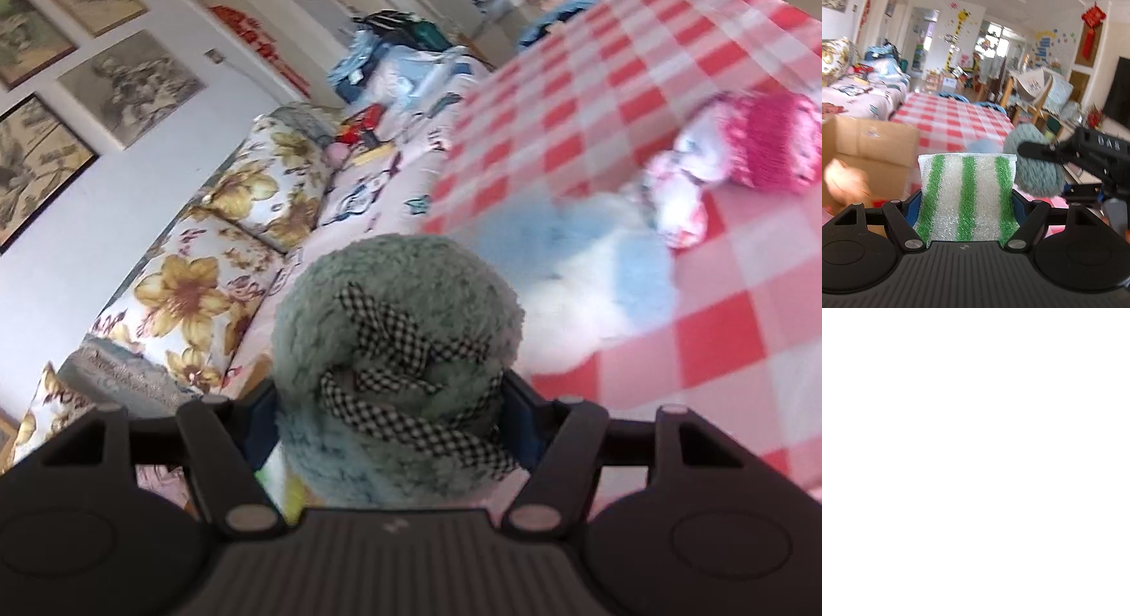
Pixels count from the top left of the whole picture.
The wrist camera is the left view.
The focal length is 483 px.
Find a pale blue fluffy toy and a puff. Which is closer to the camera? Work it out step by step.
Pale blue fluffy toy: at (578, 258), depth ≈ 27.0 cm
Puff: at (398, 361), depth ≈ 11.3 cm
Depths: 11.3 < 27.0
Closer: puff
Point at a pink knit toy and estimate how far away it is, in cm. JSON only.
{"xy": [746, 148], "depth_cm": 23.7}
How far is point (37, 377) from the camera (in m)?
1.04
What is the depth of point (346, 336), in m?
0.11
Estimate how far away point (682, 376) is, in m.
0.23
